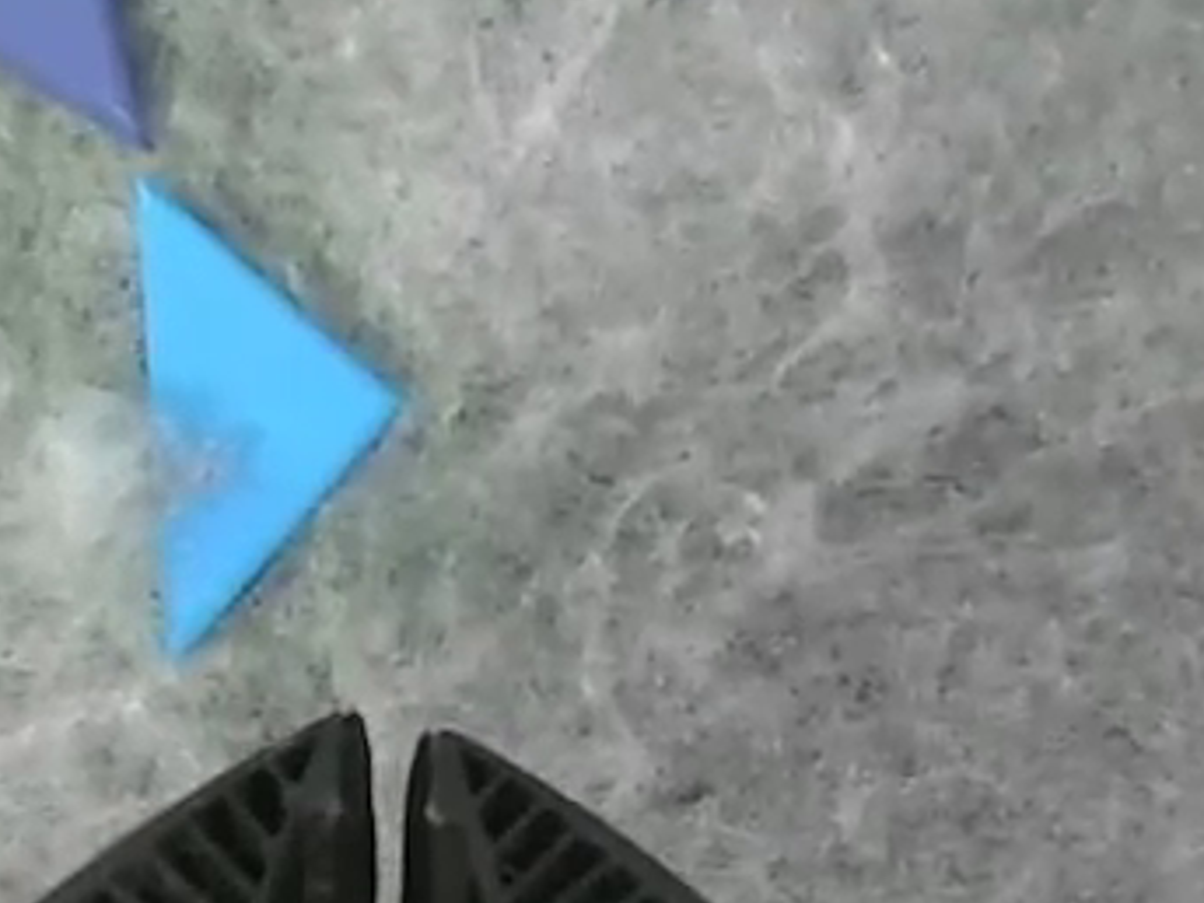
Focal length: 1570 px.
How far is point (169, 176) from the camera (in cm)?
16.2
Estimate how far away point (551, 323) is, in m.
0.16
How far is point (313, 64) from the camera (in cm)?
16.2
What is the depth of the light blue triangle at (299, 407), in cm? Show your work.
Real size ≈ 2.4 cm
Edge pixels: (154, 418), (398, 401)
Apparent size = √((398 − 154)² + (418 − 401)²) = 245 px
Distance = focal length × real size ÷ apparent size = 1570 × 2.4 ÷ 245 = 15.4 cm
